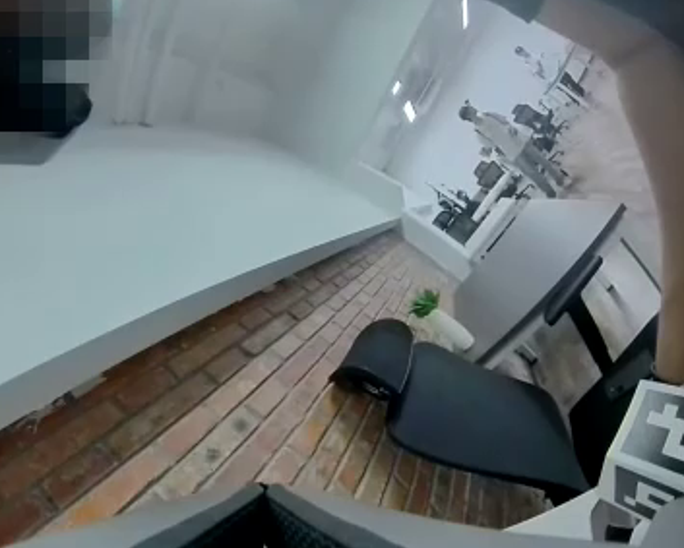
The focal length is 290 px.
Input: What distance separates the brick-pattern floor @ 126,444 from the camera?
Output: 12.3 inches
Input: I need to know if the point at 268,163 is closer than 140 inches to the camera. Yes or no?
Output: yes
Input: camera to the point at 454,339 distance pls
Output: 44.7 inches
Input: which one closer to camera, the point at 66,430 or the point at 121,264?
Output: the point at 66,430
